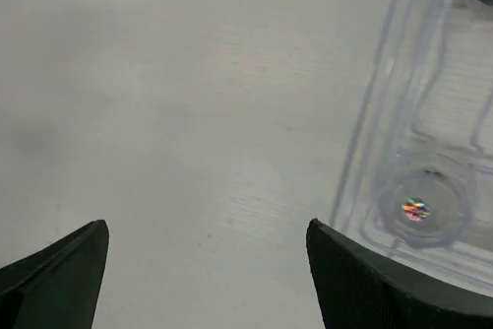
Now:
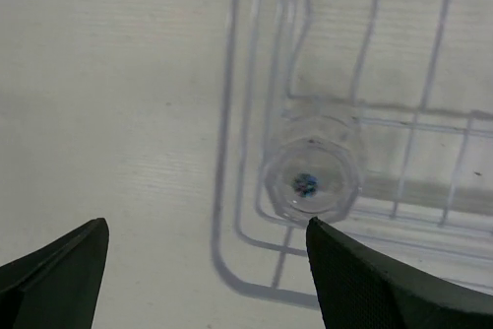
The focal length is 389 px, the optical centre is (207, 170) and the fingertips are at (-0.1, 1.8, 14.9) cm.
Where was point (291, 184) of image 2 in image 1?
[402, 206]
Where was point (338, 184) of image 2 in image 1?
[448, 216]
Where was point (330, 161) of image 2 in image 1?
[443, 191]
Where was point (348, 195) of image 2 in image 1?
[456, 228]
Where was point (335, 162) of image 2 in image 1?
[448, 193]
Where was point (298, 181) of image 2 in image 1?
[409, 204]
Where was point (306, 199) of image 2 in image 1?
[414, 221]
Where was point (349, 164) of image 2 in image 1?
[461, 198]
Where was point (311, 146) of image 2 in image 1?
[426, 175]
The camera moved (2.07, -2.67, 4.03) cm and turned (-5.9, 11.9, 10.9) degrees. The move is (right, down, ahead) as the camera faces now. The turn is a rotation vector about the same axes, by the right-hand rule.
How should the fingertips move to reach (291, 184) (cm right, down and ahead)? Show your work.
Same point in image 1: (402, 206)
Lens distortion: small
With the camera's turn undone = (402, 206) rotated by (5.9, -11.9, -10.9) degrees = (309, 137)
Shift in y = 137 - 184 = -47 px
Pixels from centre = 137 - 170 = -33 px
Depth = (focal length * move down - pixels from centre * move ahead) / shift = (389 * (-2.67) - (-33) * 4.03) / (-47) = (-1038.63 - (-132.99)) / (-47) = -905.64 / (-47) = 19.3 cm
Right of the camera = (x - centre x) * depth / focal length = (291 - 207) * 19.3 / 389 = 4.2 cm
Down from the camera = (y - centre y) * depth / focal length = (184 - 170) * 19.3 / 389 = 0.7 cm
Offset = (right, down, depth) - fingertips = (4.2, 0.7, 19.3) - (-0.1, 1.8, 14.9) = (4.3, -1.1, 4.4) cm
Would closing now pinch that exact spot? no
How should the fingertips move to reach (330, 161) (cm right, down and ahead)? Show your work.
Same point in image 1: (443, 191)
Lens distortion: small
With the camera's turn undone = (443, 191) rotated by (5.9, -11.9, -10.9) degrees = (341, 117)
Shift in y = 117 - 161 = -44 px
Pixels from centre = 117 - 170 = -53 px
Depth = (focal length * move down - pixels from centre * move ahead) / shift = (389 * (-2.67) - (-53) * 4.03) / (-44) = (-1038.63 - (-213.59)) / (-44) = -825.04 / (-44) = 18.8 cm
Right of the camera = (x - centre x) * depth / focal length = (330 - 207) * 18.8 / 389 = 5.9 cm
Down from the camera = (y - centre y) * depth / focal length = (161 - 170) * 18.8 / 389 = -0.4 cm
Offset = (right, down, depth) - fingertips = (5.9, -0.4, 18.8) - (-0.1, 1.8, 14.9) = (6.0, -2.2, 3.9) cm
Would closing now pinch that exact spot? no
